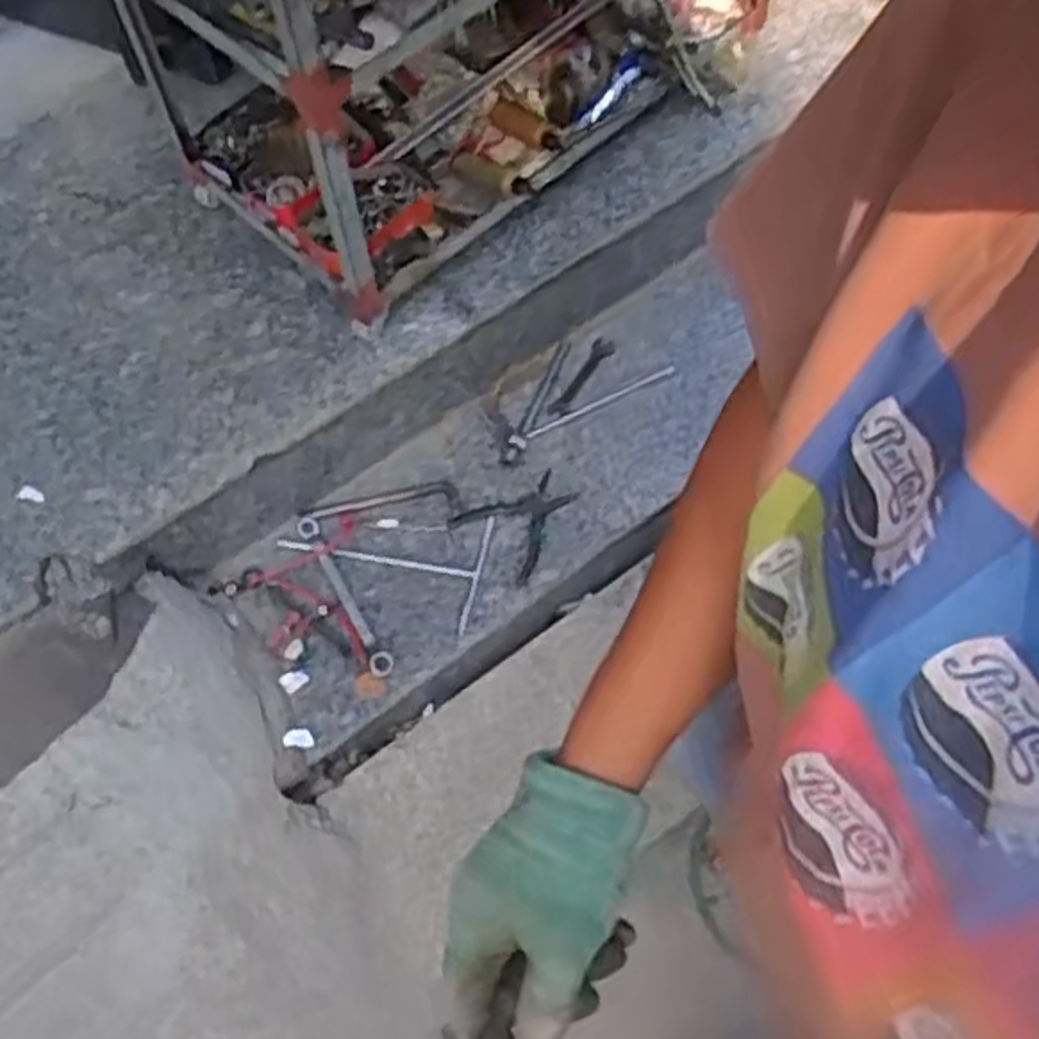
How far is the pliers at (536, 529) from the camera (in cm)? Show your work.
Edge pixels: (448, 526), (578, 493)
True size parallel to the image plane ≈ 18.4 cm
Size in pixels = √((578 − 448)² + (526 − 493)²) = 134 px
Focal length ≈ 1080 px
Depth = focal length × true size ÷ size in pixels = 1080 × 18.4 ÷ 134 = 148.3 cm
